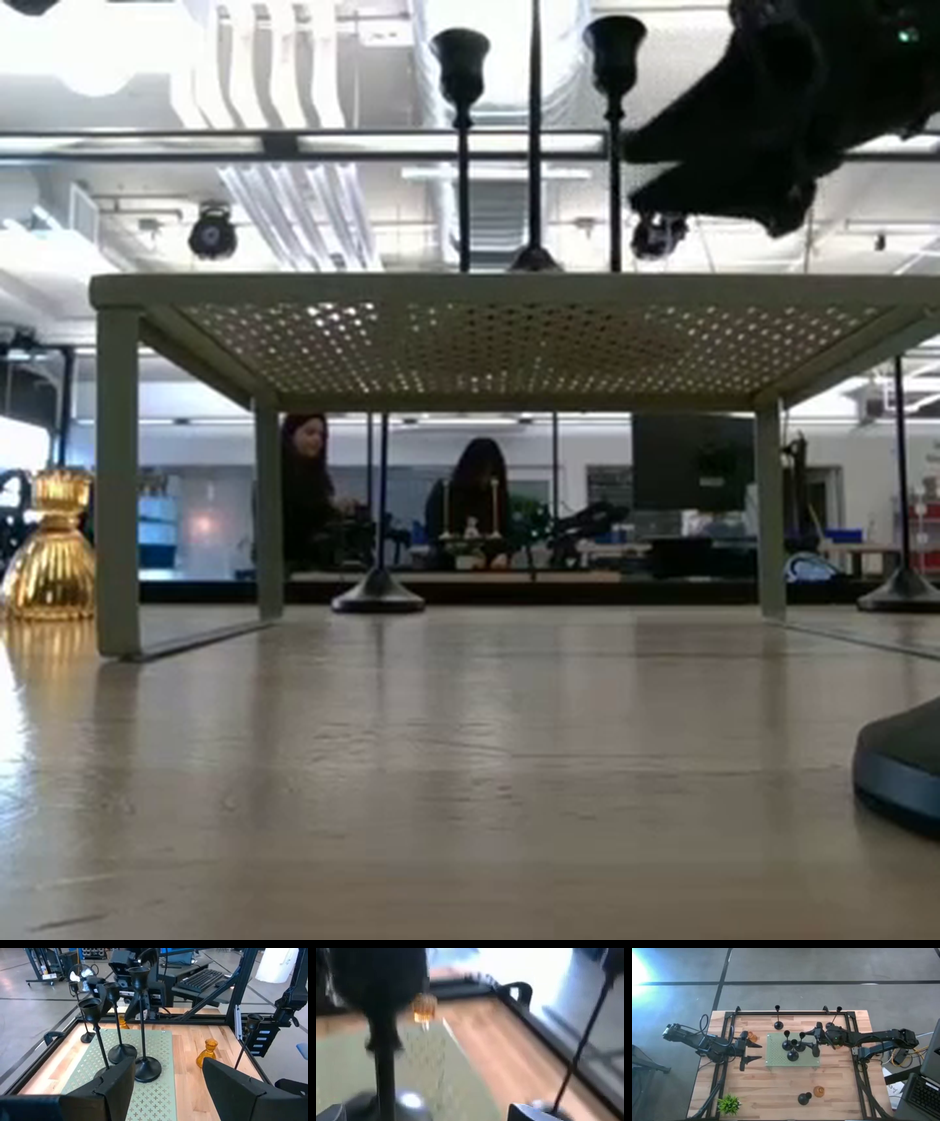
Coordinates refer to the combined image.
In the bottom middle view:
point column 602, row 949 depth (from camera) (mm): 3547
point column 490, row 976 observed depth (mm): 750
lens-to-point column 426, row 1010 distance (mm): 480
